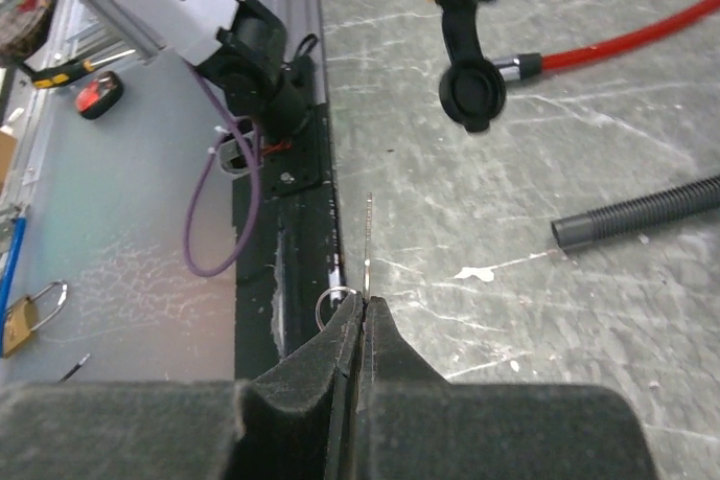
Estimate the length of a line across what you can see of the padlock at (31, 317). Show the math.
Real span ≈ 4.5 cm
Opposite edges: (17, 301), (40, 326)
Span in pixels = √((40 - 17)² + (326 - 301)²) = 34 px
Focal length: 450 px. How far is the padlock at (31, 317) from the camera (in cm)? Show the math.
Distance from the camera = focal length × real span / span in pixels = 450 × 4.5 / 34 = 59.6 cm
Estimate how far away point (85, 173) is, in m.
0.666
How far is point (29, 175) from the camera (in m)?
0.722
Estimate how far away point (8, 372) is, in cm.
55.8
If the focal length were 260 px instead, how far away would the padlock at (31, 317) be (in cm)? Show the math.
Distance from the camera = focal length × real span / span in pixels = 260 × 4.5 / 34 = 34.4 cm
